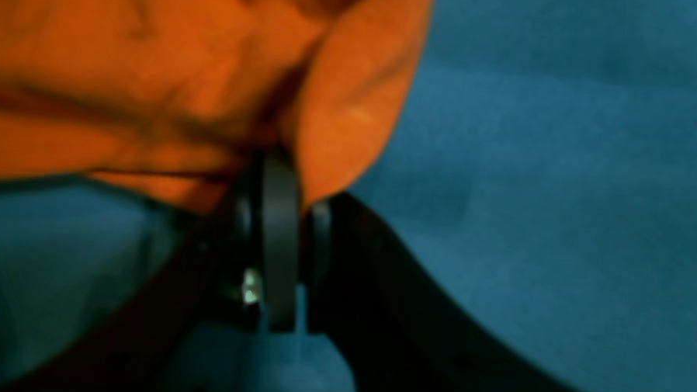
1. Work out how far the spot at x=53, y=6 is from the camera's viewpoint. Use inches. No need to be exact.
about 4 in
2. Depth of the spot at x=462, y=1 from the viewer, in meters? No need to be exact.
about 0.12 m
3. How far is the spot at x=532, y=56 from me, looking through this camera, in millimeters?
about 124 mm
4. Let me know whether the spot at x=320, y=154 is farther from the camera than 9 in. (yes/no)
no
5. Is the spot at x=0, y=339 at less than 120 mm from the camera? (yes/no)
no
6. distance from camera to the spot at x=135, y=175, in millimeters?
about 125 mm
